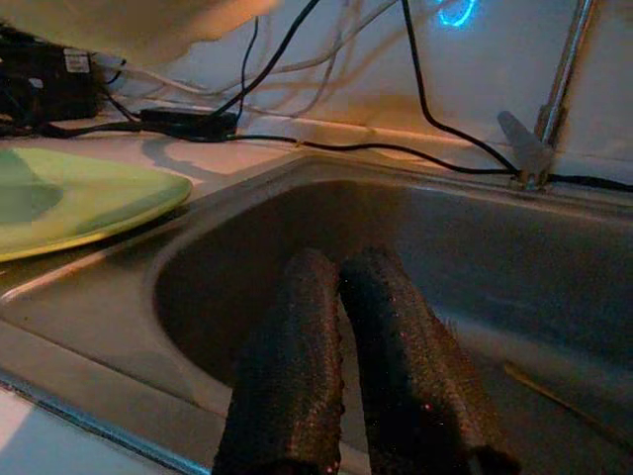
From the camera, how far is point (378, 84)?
0.505m

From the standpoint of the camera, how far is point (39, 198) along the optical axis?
0.286 metres

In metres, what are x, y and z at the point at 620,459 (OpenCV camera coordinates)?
(0.272, 0.198, 0.352)

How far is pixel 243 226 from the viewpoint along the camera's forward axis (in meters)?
0.320

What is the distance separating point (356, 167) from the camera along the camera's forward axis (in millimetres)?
469

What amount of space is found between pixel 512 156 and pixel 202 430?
0.478m

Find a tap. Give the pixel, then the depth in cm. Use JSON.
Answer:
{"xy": [544, 129], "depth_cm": 43.1}

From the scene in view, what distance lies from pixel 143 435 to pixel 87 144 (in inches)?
18.48

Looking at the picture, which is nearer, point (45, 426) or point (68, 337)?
point (45, 426)

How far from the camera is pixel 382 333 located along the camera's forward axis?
0.070 m

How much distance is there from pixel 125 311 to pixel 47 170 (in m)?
0.238

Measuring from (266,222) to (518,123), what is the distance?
0.916 feet

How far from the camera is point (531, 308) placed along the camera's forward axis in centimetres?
44.4

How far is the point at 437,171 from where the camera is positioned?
0.490 metres

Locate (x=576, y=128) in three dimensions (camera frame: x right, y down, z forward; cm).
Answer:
(30.3, -12.3, 45.5)

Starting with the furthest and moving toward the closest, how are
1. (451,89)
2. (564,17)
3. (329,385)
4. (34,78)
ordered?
1. (34,78)
2. (451,89)
3. (564,17)
4. (329,385)

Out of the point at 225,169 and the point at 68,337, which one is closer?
the point at 68,337

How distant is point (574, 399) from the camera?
0.405 meters
